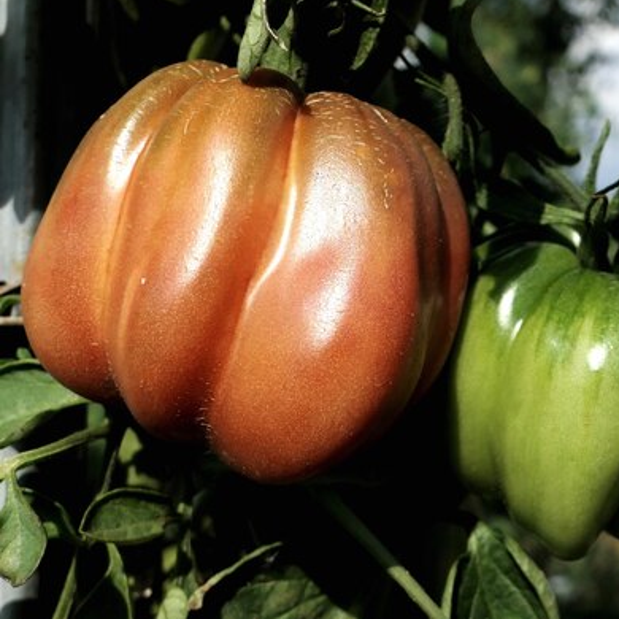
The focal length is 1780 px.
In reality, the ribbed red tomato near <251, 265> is 88 mm wide.
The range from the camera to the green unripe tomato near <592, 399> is 409 mm.
